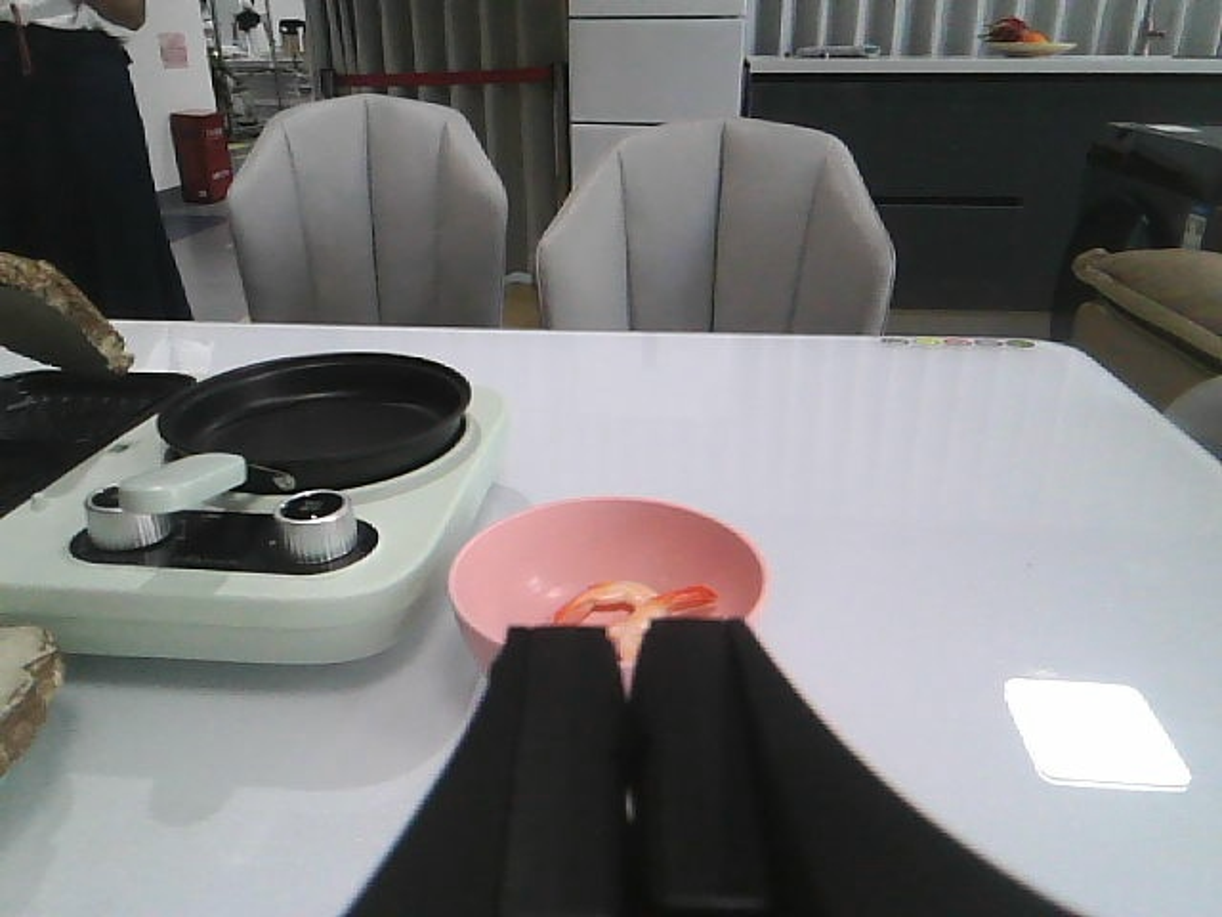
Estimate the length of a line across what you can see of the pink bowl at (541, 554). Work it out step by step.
Physical size ≈ 13.4 cm
Edge pixels: (450, 599), (751, 542)
Size in the image = √((751 - 450)² + (599 - 542)²) = 306 px
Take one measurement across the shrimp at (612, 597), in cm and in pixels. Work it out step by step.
Physical size ≈ 4.5 cm
Edge pixels: (559, 608), (653, 589)
Size in the image = √((653 - 559)² + (608 - 589)²) = 96 px
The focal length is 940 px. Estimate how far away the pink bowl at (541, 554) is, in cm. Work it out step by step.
Depth = focal length · physical size / size in the image = 940 · 13.4 / 306 = 41.2 cm
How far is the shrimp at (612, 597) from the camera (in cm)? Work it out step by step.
Depth = focal length · physical size / size in the image = 940 · 4.5 / 96 = 44.1 cm
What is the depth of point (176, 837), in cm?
33.7
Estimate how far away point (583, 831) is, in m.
0.078
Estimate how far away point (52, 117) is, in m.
2.037
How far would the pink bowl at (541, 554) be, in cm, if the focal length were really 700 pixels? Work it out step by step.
Depth = focal length · physical size / size in the image = 700 · 13.4 / 306 = 30.7 cm
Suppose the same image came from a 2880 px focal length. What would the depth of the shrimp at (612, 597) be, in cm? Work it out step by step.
Depth = focal length · physical size / size in the image = 2880 · 4.5 / 96 = 135.0 cm
